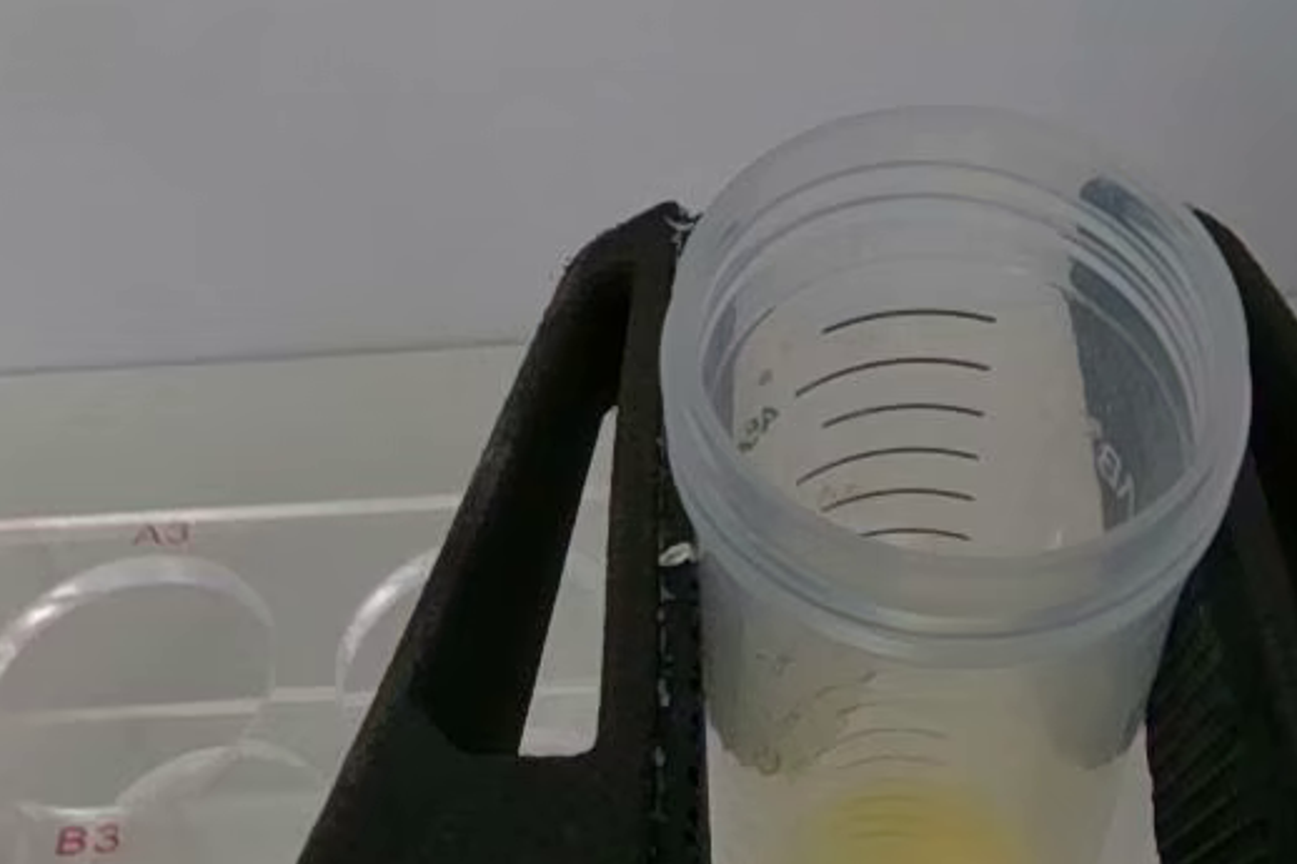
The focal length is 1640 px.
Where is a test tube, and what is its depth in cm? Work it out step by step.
Pixel: (950, 677)
Opposite edges: (702, 586), (1180, 586)
Size in pixels = 1180 − 702 = 478 px
Real size ≈ 2.8 cm
Depth = focal length × real size ÷ size in pixels = 1640 × 2.8 ÷ 478 = 9.6 cm
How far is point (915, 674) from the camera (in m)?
0.10
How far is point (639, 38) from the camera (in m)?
0.26
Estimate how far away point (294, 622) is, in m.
0.25
